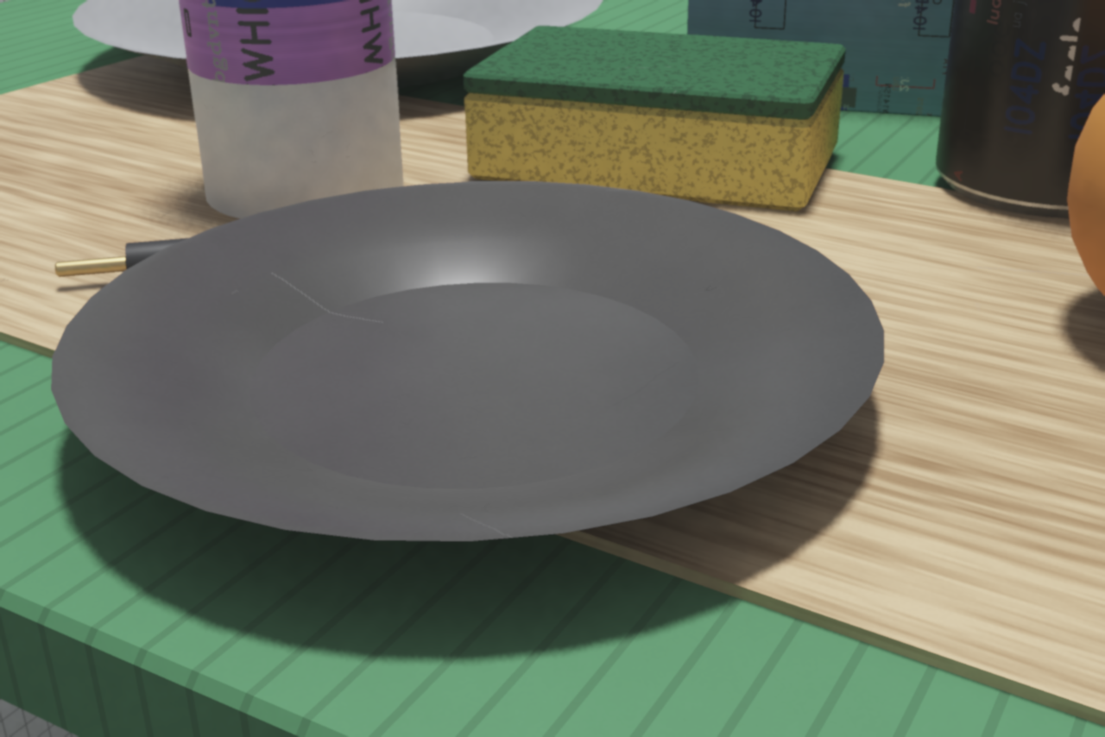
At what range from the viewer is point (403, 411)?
274 millimetres

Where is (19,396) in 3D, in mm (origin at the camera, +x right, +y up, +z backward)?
(-118, -6, -297)

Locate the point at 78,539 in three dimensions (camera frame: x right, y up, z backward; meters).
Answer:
(-0.087, -0.032, -0.246)

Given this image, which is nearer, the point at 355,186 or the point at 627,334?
the point at 627,334

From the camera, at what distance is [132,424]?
0.817ft

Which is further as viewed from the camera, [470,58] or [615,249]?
[470,58]

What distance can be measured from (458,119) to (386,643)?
288mm

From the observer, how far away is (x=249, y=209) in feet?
1.26

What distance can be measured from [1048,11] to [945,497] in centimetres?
16.7

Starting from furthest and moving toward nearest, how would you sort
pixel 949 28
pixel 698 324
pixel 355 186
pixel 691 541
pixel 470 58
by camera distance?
1. pixel 470 58
2. pixel 949 28
3. pixel 355 186
4. pixel 698 324
5. pixel 691 541

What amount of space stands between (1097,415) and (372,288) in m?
0.17

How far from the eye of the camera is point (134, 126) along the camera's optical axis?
47.2 centimetres

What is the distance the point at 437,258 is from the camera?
1.108ft

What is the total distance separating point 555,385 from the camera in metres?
0.28

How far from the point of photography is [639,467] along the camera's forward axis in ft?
0.80

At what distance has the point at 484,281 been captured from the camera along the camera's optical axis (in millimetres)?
333

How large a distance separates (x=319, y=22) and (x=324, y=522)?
191 millimetres

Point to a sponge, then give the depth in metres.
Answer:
[658, 114], 0.386 metres
